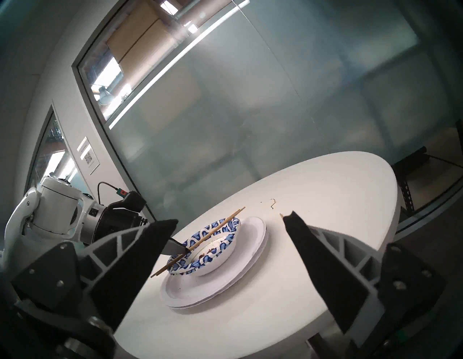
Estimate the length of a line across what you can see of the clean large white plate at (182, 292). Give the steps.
Physical span ≈ 21.6 cm
Edges: (166, 304), (266, 231)
Span in pixels = sqrt((266 - 166)^2 + (304 - 231)^2) = 124 px
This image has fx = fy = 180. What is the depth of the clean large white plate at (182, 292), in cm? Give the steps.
Distance = focal length * physical span / span in pixels = 180 * 21.6 / 124 = 31.4 cm
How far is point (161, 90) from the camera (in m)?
1.142
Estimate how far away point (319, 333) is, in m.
0.147
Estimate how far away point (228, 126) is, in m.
1.069
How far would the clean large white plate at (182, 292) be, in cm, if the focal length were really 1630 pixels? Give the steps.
Distance = focal length * physical span / span in pixels = 1630 * 21.6 / 124 = 283.9 cm
